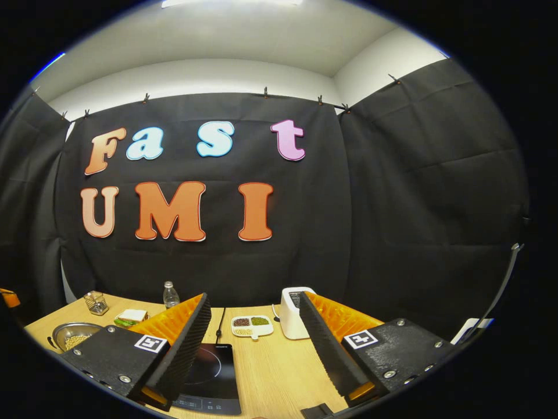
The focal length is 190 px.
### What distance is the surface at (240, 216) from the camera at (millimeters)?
~840 millimeters

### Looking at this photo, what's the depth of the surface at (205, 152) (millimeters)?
~818 millimeters

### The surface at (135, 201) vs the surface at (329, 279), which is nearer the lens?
the surface at (135, 201)

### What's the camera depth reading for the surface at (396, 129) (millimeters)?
~703 millimeters

